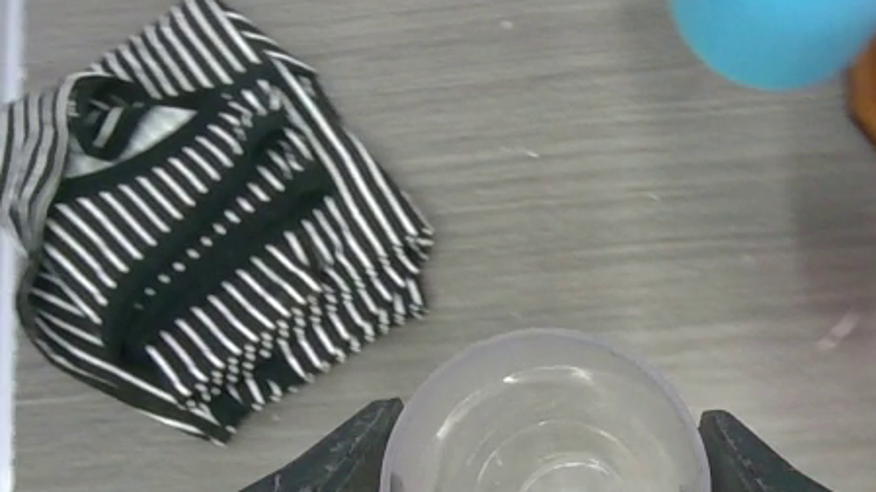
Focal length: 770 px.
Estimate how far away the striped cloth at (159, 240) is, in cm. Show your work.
Real size ~ 19.0 cm
Edge pixels: (24, 329), (341, 122)
Apparent size = sqrt((341 - 24)**2 + (329 - 122)**2) = 379 px
Distance = focal length * real size / apparent size = 770 * 19.0 / 379 = 38.6 cm
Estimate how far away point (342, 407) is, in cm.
38.5
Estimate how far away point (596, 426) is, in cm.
13.5
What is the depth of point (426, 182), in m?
0.393
